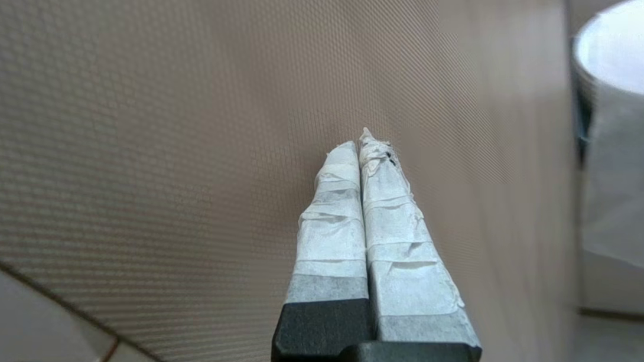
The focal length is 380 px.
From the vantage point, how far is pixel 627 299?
65.7cm

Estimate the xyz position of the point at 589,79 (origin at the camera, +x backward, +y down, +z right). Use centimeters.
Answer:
(-48.6, -13.4, 35.2)

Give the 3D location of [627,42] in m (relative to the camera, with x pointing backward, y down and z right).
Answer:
(-0.496, -0.188, 0.413)

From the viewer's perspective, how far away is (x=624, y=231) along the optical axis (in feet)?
1.74

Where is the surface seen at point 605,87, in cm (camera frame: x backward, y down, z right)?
(-46.4, -11.8, 35.7)

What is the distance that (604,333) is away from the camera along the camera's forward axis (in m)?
0.72

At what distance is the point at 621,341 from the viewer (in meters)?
0.70

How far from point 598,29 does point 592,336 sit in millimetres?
570

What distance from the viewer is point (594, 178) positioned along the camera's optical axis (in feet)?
1.64

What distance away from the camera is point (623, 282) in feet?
2.06

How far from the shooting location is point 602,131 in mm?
465

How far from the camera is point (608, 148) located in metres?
0.47

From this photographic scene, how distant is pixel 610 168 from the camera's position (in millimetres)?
482
